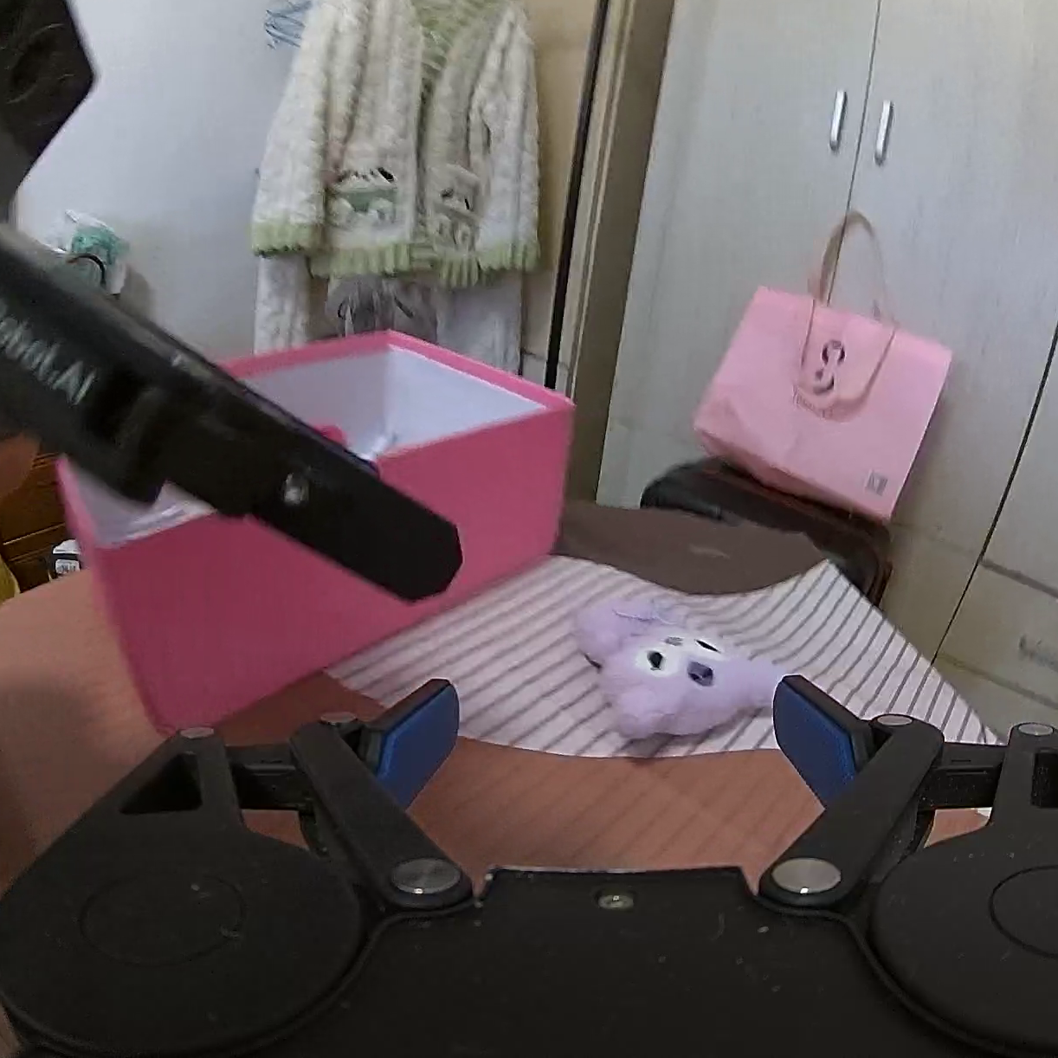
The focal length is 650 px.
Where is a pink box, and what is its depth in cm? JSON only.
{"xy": [222, 610], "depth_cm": 24.4}
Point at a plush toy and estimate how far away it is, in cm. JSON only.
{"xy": [665, 676], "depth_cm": 30.0}
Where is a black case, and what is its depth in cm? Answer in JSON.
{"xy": [708, 489], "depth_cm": 92.5}
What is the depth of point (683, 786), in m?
0.288
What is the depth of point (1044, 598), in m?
0.861
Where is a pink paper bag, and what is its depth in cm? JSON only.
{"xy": [819, 399], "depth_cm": 84.5}
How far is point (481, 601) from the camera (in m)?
0.388
